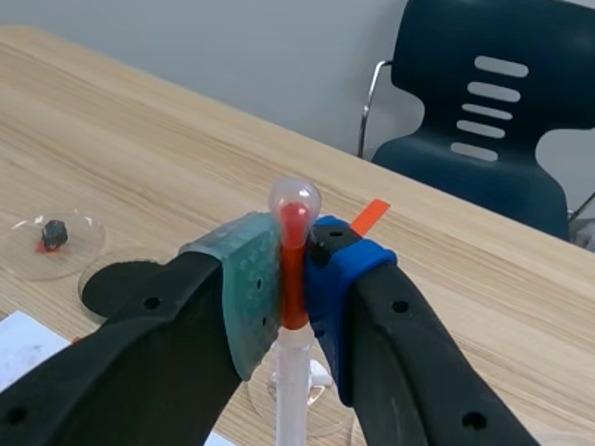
| deeper of point [43, 87] and point [434, 38] | point [434, 38] |
| lens-to-point [585, 9] distance | 106.0 cm |
| point [99, 2] z-depth | 117.9 cm |
